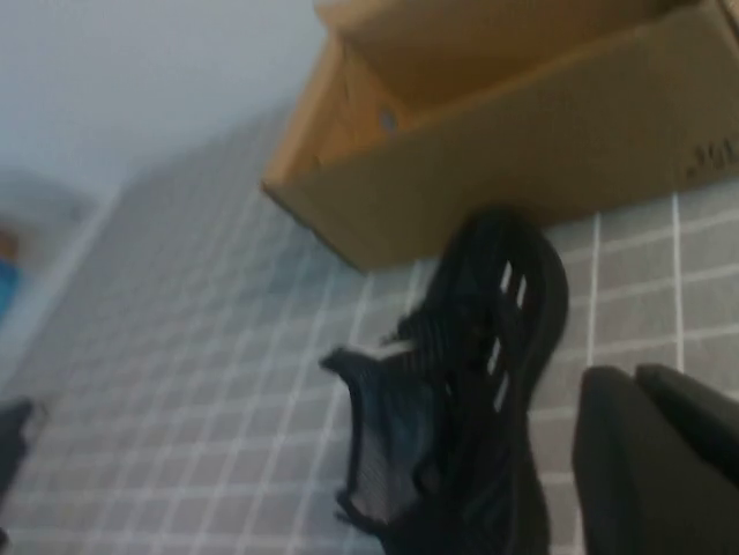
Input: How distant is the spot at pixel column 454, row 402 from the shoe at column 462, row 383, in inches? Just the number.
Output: 0.5
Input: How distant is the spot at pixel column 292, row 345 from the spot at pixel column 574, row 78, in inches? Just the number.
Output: 12.7
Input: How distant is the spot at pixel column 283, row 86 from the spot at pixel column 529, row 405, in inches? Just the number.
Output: 26.5
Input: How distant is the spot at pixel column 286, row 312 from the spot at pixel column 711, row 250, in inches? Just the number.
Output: 14.0
